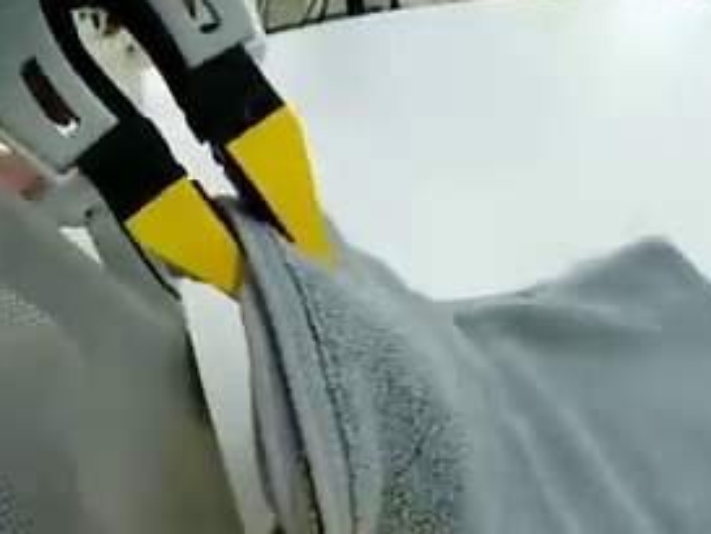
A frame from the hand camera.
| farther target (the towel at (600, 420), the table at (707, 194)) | the table |
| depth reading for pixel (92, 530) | 202 mm |
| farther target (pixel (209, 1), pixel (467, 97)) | pixel (467, 97) |
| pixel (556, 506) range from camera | 223 mm |
